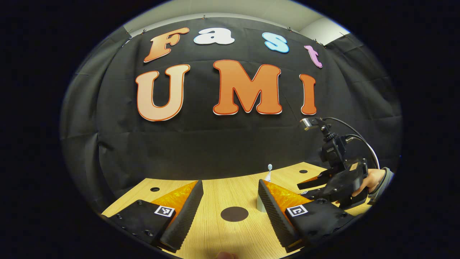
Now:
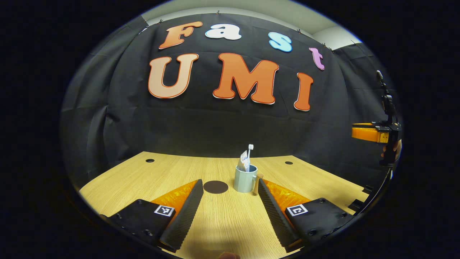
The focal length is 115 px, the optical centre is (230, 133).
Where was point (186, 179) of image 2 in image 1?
hidden
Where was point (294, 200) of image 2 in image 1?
on the gripper
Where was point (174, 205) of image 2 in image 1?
on the gripper
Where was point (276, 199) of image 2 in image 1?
on the gripper
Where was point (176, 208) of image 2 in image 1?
on the gripper
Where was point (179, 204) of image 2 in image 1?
on the gripper
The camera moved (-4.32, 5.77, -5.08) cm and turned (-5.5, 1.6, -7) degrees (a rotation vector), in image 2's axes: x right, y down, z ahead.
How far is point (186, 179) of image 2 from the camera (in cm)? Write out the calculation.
In image 1: hidden, so can't triangulate
Estimated depth ≈ 41.6 cm
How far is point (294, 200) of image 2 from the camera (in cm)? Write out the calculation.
In image 1: it moves with the camera, so can't triangulate
Estimated depth ≈ 8.2 cm
